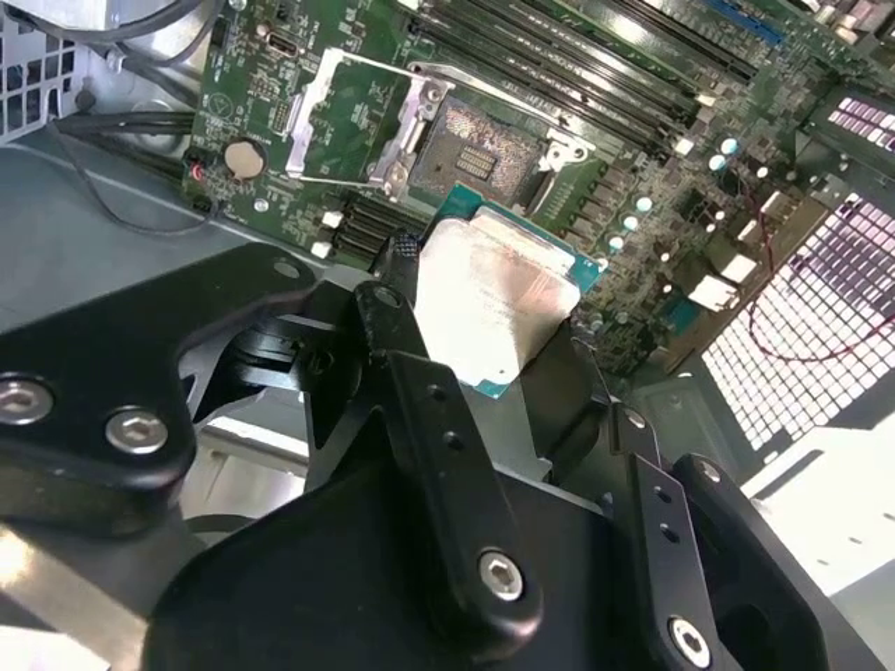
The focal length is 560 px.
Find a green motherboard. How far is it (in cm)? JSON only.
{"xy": [635, 126], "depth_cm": 28.2}
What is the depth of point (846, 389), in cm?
23.0
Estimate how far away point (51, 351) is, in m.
0.063
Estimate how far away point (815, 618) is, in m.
0.082
